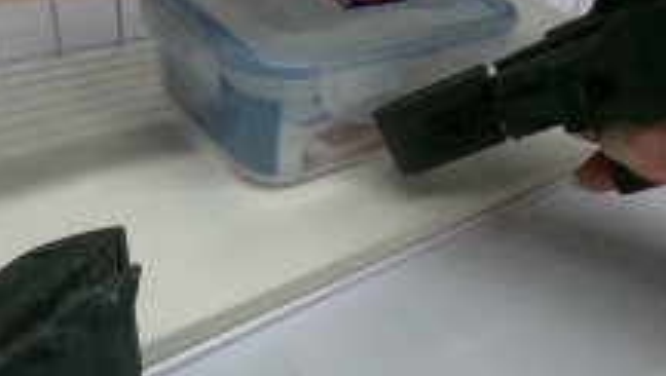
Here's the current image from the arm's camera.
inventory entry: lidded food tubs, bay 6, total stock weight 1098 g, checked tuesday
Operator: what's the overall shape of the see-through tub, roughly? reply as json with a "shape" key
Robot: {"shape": "rounded rectangle"}
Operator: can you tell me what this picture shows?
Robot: a clear plastic container with a blue-rimmed lid sits on a white surface, with black gripper fingers on both sides and part of a hand at the right edge.
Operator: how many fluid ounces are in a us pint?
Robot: there are 16 us fluid ounces in a us pint.
Operator: camera to the box at column 319, row 35 distance pls
Robot: About 8.7 inches
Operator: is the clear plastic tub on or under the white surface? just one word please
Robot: on
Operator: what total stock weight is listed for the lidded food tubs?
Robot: the listed total stock weight is 1098 g.
Operator: What depth would a depth sensor at the camera report for point column 584, row 186?
Robot: About 8.7 inches
